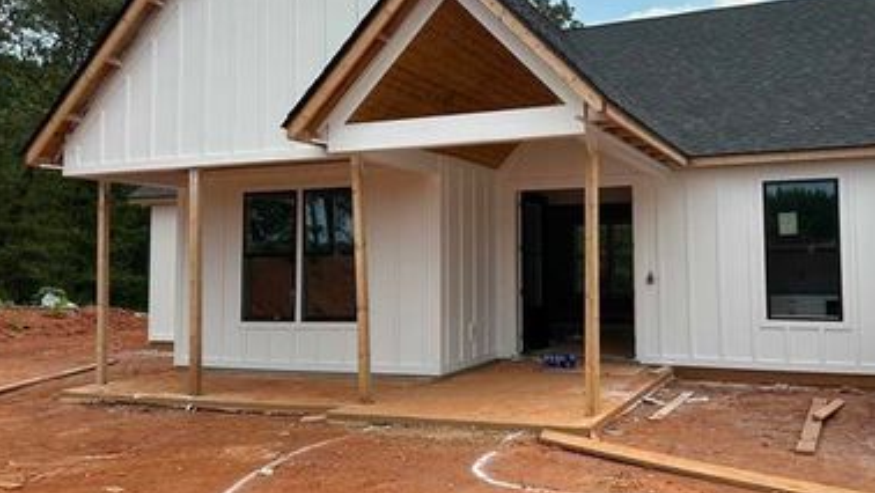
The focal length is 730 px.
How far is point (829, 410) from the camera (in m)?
7.422
